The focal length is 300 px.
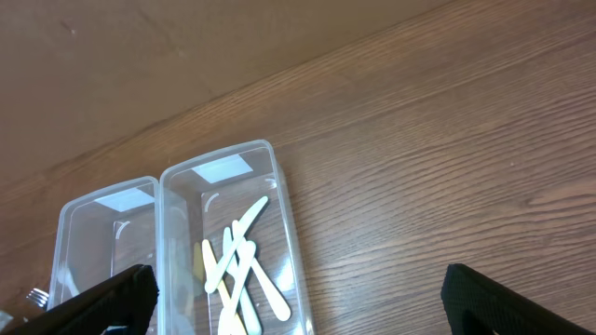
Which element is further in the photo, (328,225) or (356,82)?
(356,82)

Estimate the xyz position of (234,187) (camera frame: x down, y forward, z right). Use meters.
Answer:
(0.038, 0.535, -0.108)

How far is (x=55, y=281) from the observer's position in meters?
0.450

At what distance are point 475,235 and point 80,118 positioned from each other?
0.703m

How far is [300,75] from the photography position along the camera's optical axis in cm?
58.9

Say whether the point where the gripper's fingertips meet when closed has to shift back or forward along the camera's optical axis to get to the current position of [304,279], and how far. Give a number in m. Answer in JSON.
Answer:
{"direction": "forward", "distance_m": 0.354}

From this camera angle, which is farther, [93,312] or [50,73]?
[50,73]

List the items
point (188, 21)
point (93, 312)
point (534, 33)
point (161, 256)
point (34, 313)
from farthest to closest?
point (34, 313)
point (534, 33)
point (188, 21)
point (161, 256)
point (93, 312)

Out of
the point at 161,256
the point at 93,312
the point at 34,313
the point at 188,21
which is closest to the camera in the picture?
the point at 93,312

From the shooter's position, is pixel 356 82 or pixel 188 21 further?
pixel 356 82

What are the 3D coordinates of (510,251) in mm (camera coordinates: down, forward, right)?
(111, 390, 281)

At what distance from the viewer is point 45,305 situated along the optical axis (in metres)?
0.553

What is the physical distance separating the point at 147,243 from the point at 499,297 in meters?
0.580

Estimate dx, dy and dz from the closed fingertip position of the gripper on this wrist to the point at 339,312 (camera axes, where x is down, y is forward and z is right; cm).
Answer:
(16.9, 32.5, 6.2)

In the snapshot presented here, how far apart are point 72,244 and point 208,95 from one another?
353 mm

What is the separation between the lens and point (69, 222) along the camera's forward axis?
49.2cm

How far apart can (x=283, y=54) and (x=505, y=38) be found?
1.243 feet

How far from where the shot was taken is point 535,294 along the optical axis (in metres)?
0.367

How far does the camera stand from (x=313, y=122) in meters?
0.543

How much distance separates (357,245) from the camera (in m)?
0.446

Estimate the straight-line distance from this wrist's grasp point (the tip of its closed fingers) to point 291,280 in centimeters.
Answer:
38.4

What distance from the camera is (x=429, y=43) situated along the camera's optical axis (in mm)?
536

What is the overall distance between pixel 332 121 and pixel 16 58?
48.6 cm

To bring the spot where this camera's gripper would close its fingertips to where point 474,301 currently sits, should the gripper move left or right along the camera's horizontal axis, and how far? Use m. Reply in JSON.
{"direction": "right", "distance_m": 0.047}

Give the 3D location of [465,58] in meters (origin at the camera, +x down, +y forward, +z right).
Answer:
(-0.183, 0.507, 0.287)

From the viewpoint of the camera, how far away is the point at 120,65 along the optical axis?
0.492m

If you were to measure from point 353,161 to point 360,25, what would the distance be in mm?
259
